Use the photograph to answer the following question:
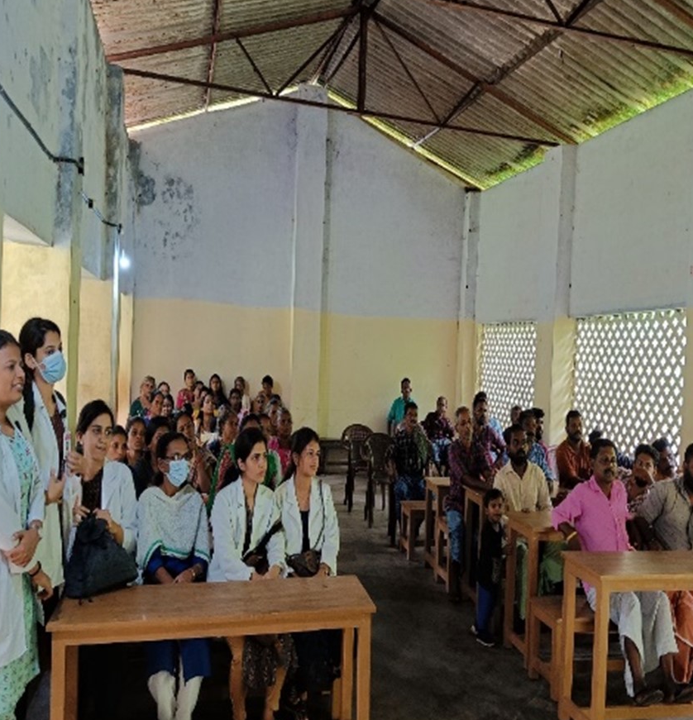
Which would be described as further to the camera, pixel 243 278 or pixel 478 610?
pixel 243 278

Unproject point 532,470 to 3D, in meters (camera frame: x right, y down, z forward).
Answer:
(1.26, 0.75, 4.63)

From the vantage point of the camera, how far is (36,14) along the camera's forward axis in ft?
12.0

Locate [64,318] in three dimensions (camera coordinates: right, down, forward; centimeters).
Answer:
(-170, -25, 425)

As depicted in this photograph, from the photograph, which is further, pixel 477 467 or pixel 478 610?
pixel 477 467

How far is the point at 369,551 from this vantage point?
240 inches

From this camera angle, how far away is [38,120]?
376 centimetres

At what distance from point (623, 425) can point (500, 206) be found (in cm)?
403

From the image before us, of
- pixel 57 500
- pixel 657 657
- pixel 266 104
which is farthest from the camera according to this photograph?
pixel 266 104

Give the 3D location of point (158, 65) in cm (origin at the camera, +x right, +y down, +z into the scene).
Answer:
(-202, -317, 753)

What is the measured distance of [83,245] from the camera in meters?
5.19

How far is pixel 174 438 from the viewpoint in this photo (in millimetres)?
3261

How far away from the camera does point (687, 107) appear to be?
577 centimetres

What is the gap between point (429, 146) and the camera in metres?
10.2

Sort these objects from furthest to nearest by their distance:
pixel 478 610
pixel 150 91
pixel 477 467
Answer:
1. pixel 150 91
2. pixel 477 467
3. pixel 478 610

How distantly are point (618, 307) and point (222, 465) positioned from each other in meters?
4.56

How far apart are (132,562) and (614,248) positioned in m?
5.78

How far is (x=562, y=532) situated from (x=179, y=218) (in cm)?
765

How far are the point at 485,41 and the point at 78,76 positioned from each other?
14.5ft

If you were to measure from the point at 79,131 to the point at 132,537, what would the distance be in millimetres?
2758

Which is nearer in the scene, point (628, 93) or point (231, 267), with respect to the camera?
point (628, 93)

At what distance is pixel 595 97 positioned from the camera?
6.94 m

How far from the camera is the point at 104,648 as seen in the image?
9.67 ft
